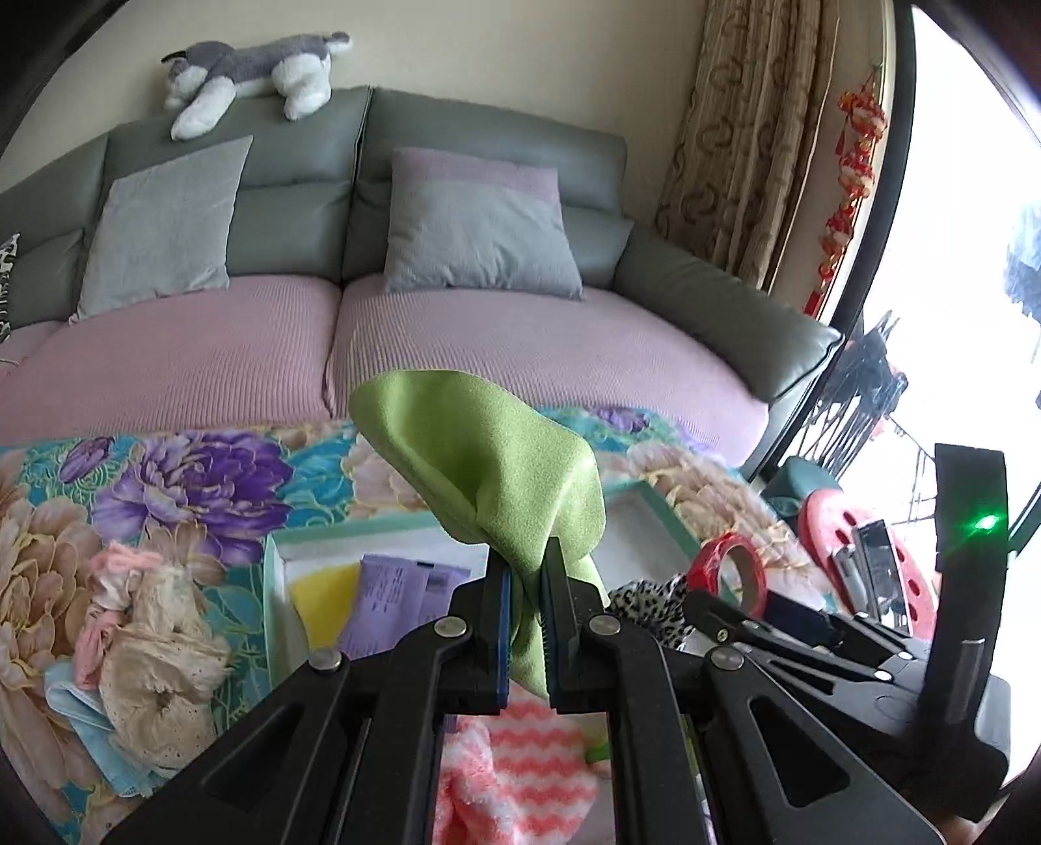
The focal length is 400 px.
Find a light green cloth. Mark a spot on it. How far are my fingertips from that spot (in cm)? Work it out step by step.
Where the fingertips would meet: pixel (517, 551), depth ≈ 13.1 cm
Light green cloth: pixel (504, 476), depth ≈ 10.8 cm
Ahead = object depth - fingertip depth = 10.8 - 13.1 = -2.3 cm
Right of the fingertips ≈ -0.4 cm
Down from the fingertips ≈ -2.7 cm
Distance = sqrt(ahead^2 + right^2 + down^2) = sqrt((-2.3)^2 + (-0.4)^2 + (-2.7)^2) = 3.6 cm
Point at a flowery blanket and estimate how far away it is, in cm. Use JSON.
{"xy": [196, 497], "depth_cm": 24.2}
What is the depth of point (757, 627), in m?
0.130
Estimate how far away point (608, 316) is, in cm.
74.6
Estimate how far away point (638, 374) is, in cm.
58.1
